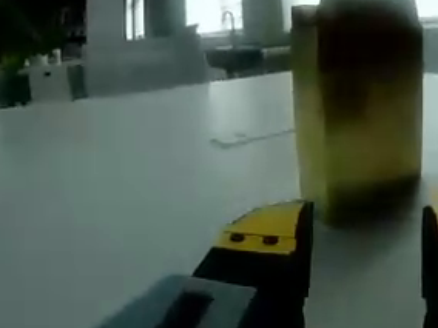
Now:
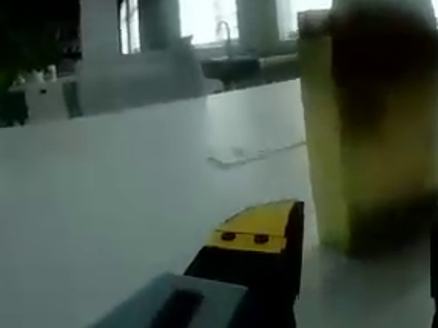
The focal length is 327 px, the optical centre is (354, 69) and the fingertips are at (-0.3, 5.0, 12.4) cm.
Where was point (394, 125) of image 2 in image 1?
[377, 117]
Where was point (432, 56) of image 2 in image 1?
[413, 53]
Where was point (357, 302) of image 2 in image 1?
[337, 270]
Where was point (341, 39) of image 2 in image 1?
[327, 35]
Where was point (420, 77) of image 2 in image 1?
[402, 73]
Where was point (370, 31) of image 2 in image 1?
[355, 28]
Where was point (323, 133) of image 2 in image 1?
[309, 121]
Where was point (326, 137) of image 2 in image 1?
[312, 125]
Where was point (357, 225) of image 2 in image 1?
[339, 201]
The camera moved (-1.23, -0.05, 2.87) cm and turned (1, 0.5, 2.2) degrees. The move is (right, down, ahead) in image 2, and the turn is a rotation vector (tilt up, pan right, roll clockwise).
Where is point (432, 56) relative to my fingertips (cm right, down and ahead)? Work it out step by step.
Match in image 1: (413, 53)
Lens distortion: small
With the camera's turn undone = (413, 53) rotated by (-1, -0.5, -2.2) degrees = (409, 57)
Shift in x = 409 - 432 = -23 px
Pixels from centre = 409 - 354 = 55 px
Depth = (focal length * move right - pixels from centre * move ahead) / shift = (327 * (-1.23) - 55 * 2.87) / (-23) = (-402.21 - 157.85) / (-23) = -560.06 / (-23) = 24.4 cm
Right of the camera = (x - centre x) * depth / focal length = (432 - 354) * 24.4 / 327 = 5.8 cm
Down from the camera = (y - centre y) * depth / focal length = (56 - 69) * 24.4 / 327 = -1.0 cm
From the fingertips = (right, down, depth) - fingertips = (5.8, -1.0, 24.4) - (-0.3, 5.0, 12.4) = (6.1, -6.0, 12.0) cm
Would the fingertips close on that exact spot? no
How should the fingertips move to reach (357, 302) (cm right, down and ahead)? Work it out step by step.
Match in image 1: (337, 270)
Lens distortion: too large to triangulate
Depth: about 15.3 cm
Right of the camera: about 0.1 cm
Down from the camera: about 13.4 cm
From the fingertips = (right, down, depth) - fingertips = (0.1, 13.4, 15.3) - (-0.3, 5.0, 12.4) = (0.4, 8.4, 2.9) cm
Would the fingertips close on that exact spot? no
